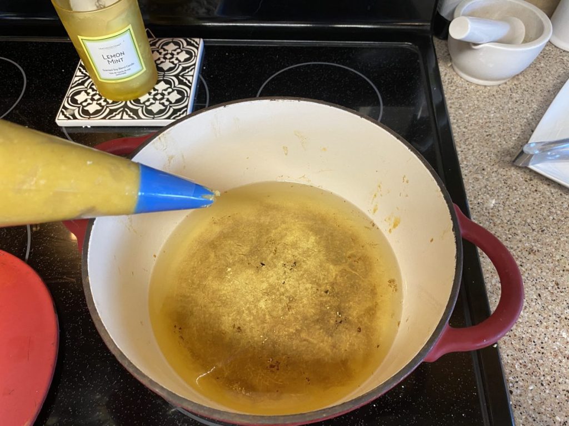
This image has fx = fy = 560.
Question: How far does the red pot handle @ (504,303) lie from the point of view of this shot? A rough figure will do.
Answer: 41 cm

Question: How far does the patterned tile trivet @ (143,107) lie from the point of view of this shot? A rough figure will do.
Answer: 60 cm

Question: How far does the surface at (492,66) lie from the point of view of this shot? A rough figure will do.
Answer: 58 cm

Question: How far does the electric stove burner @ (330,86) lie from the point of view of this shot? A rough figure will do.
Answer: 63 cm

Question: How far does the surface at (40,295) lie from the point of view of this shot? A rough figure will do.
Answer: 50 cm

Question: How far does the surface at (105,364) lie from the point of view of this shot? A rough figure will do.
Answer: 48 cm

